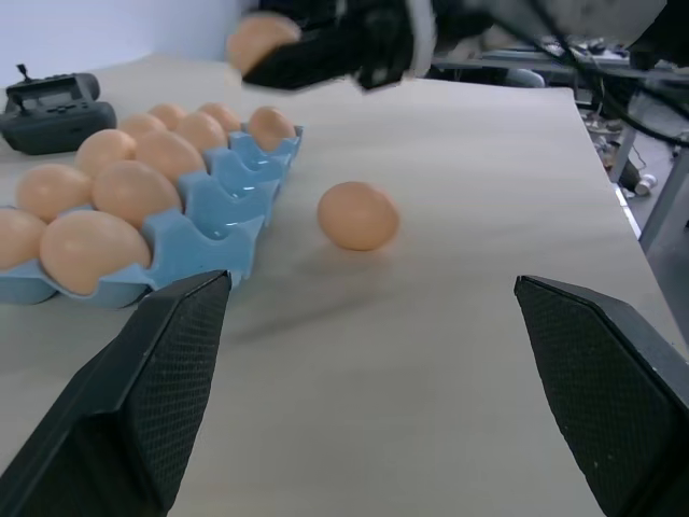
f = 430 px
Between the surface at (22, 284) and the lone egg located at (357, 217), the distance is 17.1 cm.
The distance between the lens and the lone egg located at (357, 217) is 24.2 cm.
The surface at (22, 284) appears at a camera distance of 20.0 cm.
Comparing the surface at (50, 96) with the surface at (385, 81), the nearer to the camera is the surface at (385, 81).
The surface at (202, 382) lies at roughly 8.3 cm from the camera.
